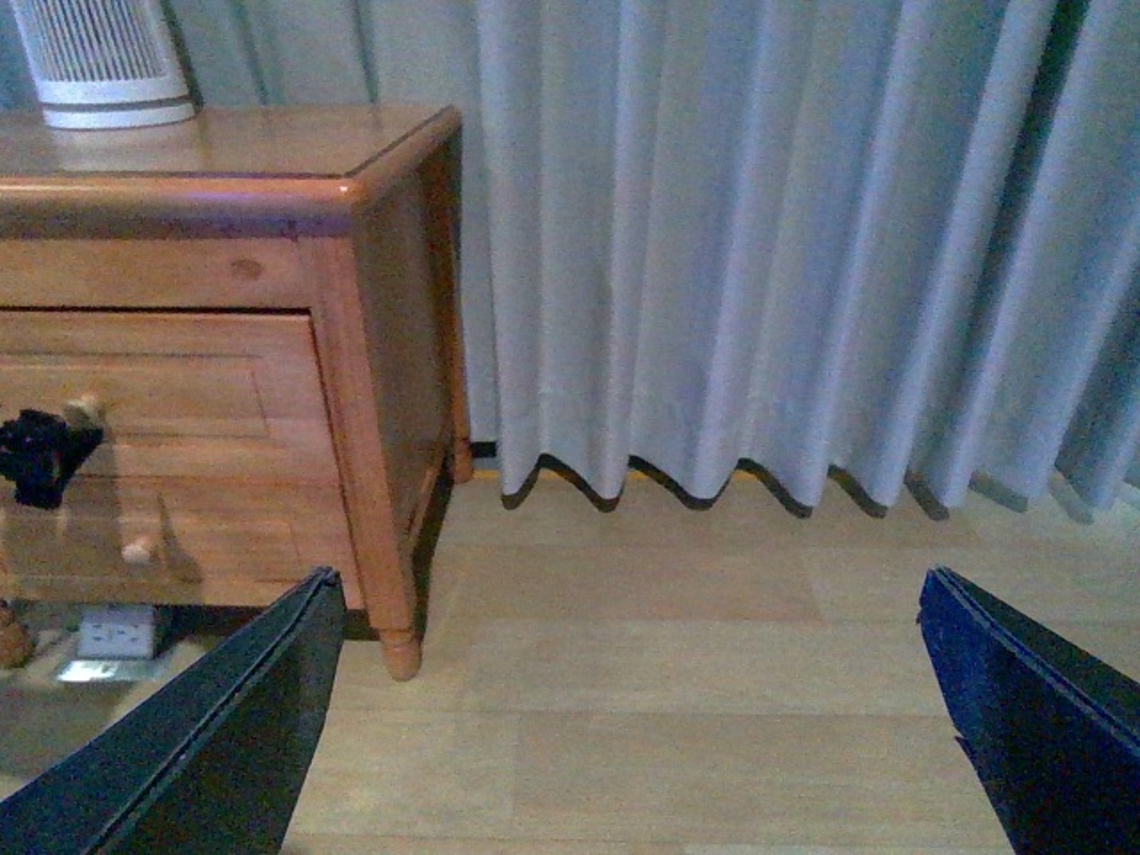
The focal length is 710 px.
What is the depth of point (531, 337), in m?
0.903
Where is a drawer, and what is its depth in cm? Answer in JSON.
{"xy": [207, 396], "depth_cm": 52.9}
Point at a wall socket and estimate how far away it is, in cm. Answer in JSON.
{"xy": [113, 631], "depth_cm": 73.6}
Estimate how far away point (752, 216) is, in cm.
77.0
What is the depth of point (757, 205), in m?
0.765
